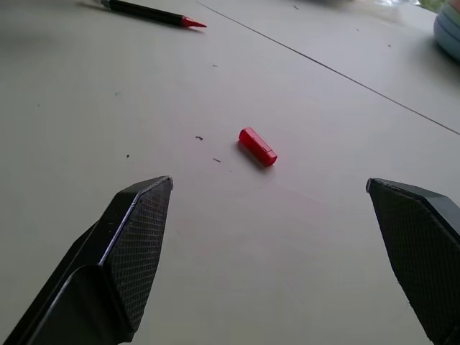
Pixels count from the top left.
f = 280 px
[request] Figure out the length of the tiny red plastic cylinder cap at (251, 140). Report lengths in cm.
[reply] 3.3 centimeters
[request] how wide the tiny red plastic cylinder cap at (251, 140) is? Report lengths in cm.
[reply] 1.3 centimeters
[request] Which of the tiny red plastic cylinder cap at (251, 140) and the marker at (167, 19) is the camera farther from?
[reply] the marker
